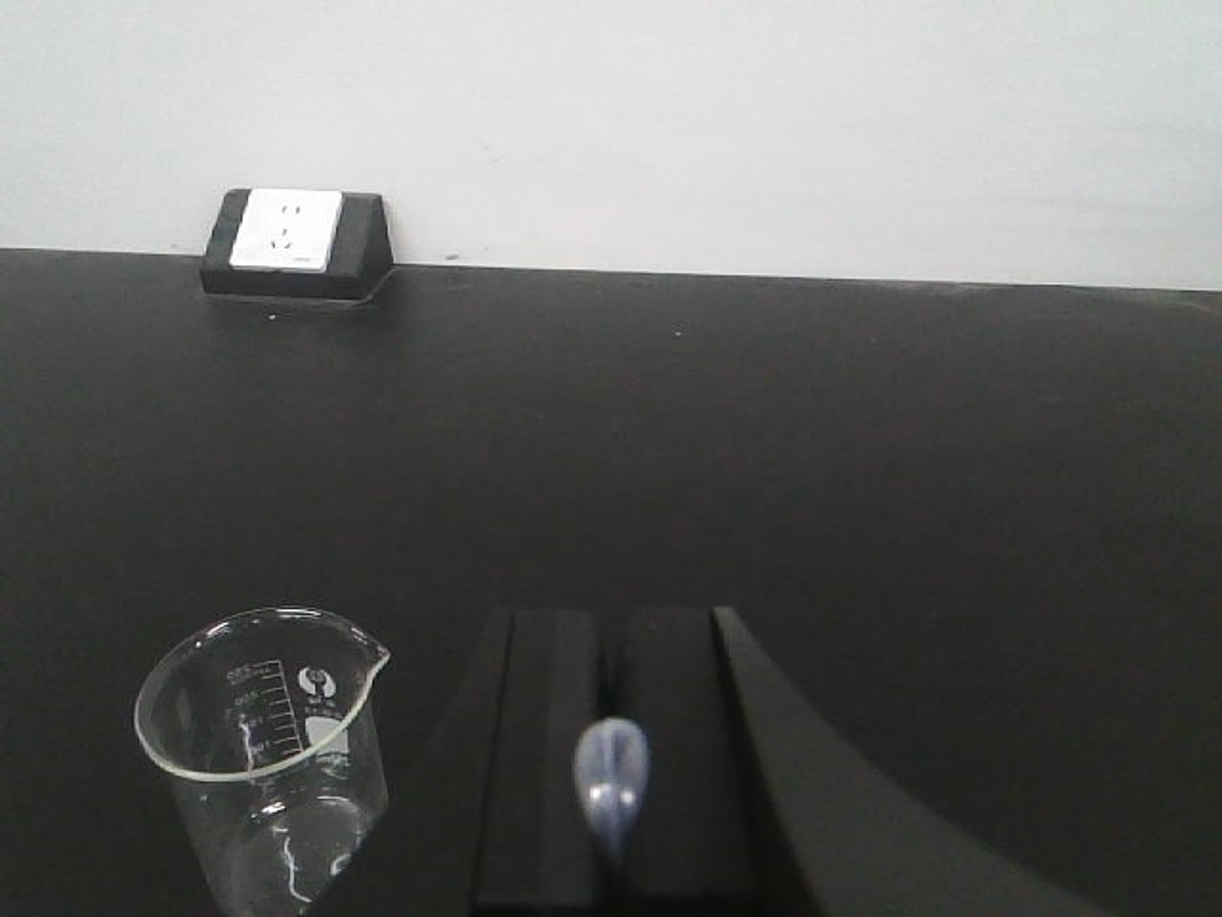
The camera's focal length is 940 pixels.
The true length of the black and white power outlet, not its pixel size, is 150 mm.
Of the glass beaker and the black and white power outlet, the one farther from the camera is the black and white power outlet.
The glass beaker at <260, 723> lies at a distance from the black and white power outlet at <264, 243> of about 559 mm.
